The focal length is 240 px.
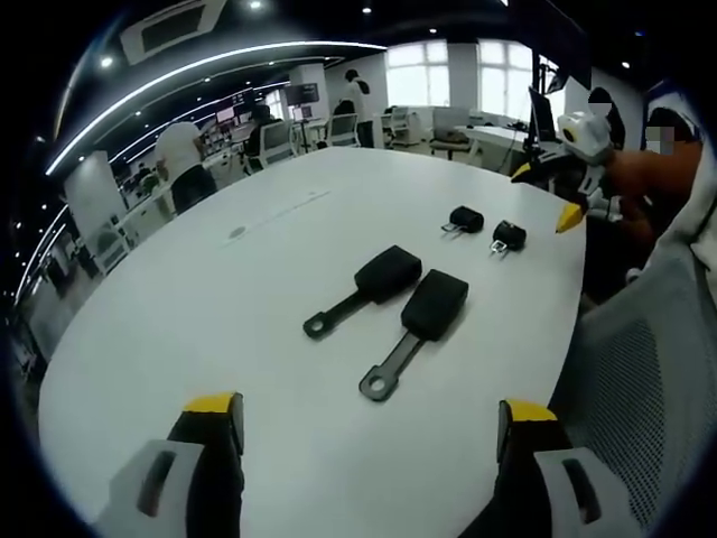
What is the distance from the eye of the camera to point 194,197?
148.5 cm

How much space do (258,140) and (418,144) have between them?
2.829 m

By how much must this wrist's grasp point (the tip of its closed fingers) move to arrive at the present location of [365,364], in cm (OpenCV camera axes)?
(-0.6, 1.6, 10.2)

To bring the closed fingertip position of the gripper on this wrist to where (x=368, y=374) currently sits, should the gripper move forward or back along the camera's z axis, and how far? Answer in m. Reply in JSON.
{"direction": "forward", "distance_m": 0.090}

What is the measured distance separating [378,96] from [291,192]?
5.023 m

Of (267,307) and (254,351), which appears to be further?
(267,307)

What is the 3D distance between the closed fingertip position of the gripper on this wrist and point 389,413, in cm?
8.3

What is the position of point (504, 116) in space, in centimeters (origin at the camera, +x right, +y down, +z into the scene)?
(250.9, -312.9, 298.4)

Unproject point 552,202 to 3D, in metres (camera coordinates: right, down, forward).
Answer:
(0.482, -0.220, 0.454)

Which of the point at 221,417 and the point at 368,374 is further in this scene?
the point at 368,374

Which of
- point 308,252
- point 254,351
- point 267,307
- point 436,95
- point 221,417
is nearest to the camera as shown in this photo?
point 221,417

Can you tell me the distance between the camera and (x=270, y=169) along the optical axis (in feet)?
2.684

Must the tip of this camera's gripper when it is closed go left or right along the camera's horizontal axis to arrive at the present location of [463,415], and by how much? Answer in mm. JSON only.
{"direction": "right", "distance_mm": 78}

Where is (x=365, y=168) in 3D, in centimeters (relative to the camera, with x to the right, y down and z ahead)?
(-0.6, -35.4, 65.5)

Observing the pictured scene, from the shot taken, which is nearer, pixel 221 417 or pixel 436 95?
pixel 221 417

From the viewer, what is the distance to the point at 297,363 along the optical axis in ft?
0.732

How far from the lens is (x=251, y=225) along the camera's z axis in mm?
462

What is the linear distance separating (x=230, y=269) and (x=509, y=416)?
0.409 meters

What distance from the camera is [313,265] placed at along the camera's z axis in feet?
1.100

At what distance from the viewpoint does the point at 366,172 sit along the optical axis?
624mm

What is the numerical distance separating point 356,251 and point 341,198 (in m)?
0.211

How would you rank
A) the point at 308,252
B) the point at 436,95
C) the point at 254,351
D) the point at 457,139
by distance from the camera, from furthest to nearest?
the point at 436,95 > the point at 457,139 > the point at 308,252 > the point at 254,351

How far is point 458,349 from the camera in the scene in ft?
0.720

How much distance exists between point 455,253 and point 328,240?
199mm

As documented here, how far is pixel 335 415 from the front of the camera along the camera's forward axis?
182 millimetres

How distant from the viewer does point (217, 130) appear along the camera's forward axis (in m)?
3.011

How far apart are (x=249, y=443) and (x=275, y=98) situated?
199.70 inches
